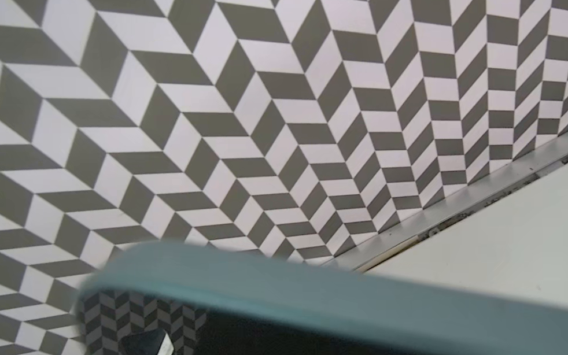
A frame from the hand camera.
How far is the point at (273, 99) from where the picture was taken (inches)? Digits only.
10.0

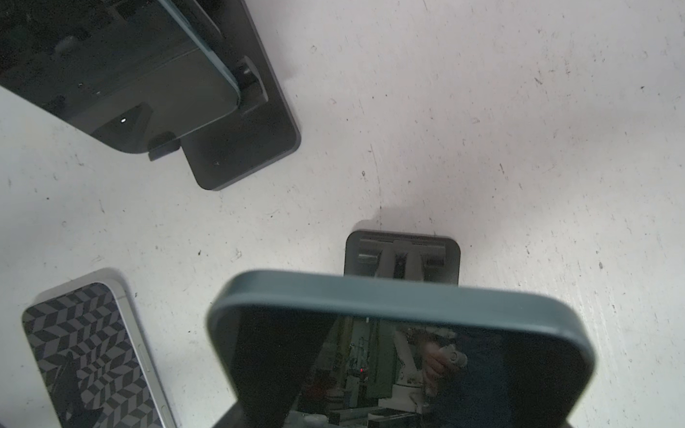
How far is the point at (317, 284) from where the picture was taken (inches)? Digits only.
2.6

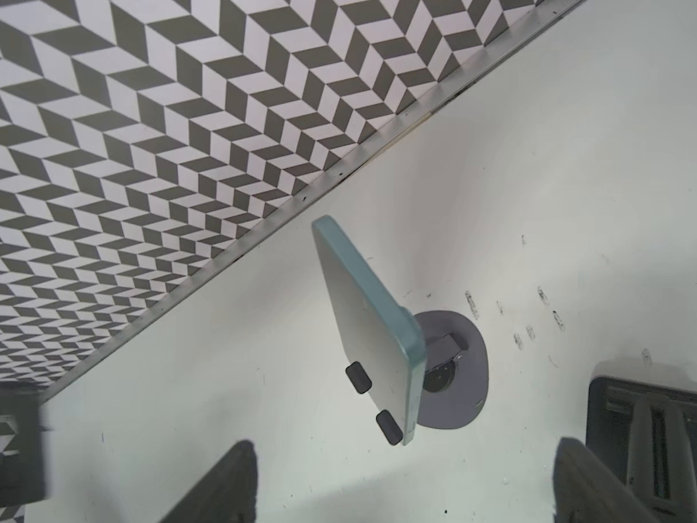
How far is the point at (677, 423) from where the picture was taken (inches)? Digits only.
6.5

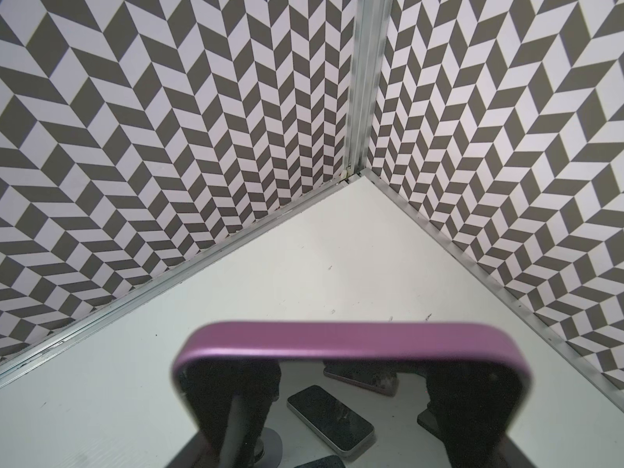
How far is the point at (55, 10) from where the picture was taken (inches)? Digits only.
8.9

